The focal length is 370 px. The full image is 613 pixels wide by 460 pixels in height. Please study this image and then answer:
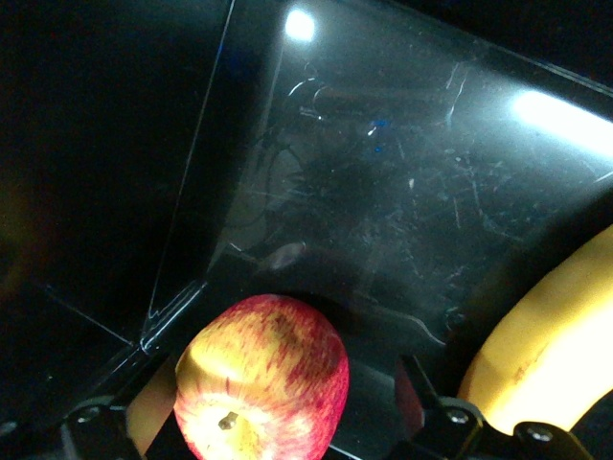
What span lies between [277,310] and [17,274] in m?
0.090

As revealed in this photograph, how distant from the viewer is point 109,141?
12.6 centimetres

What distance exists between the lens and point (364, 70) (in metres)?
0.150

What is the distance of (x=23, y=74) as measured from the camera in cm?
9.0

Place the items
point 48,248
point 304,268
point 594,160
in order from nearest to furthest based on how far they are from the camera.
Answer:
point 48,248, point 594,160, point 304,268

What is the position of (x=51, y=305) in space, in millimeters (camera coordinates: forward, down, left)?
(135, 26, 94)

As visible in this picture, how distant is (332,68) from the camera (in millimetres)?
153

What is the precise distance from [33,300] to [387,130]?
0.481 ft

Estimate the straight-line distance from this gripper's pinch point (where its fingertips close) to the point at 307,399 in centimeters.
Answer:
2.9

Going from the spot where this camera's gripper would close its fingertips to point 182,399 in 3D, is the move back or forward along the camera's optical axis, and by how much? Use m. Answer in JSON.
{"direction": "back", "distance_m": 0.023}

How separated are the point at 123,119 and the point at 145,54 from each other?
0.91 inches

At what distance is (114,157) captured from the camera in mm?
131

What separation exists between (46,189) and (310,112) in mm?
102

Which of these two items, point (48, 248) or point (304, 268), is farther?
point (304, 268)

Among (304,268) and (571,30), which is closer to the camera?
(571,30)

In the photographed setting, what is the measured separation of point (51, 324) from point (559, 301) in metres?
0.191

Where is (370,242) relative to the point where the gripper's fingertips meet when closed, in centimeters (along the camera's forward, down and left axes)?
(0.9, -5.8, -3.9)

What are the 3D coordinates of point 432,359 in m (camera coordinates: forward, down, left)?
(0.186, 0.063, -0.062)

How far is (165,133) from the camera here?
15.3cm

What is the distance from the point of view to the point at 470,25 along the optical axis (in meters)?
0.137

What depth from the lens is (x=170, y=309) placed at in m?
0.211

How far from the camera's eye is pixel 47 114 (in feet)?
0.329

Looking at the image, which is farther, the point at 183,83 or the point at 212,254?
the point at 212,254

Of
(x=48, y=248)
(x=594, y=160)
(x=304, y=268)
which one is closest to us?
(x=48, y=248)

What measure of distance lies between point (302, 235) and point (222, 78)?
0.079 meters

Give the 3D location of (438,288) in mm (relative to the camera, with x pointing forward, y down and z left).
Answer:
(174, 26, -60)

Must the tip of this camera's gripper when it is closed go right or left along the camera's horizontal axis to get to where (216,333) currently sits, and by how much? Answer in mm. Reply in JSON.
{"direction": "left", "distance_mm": 27}
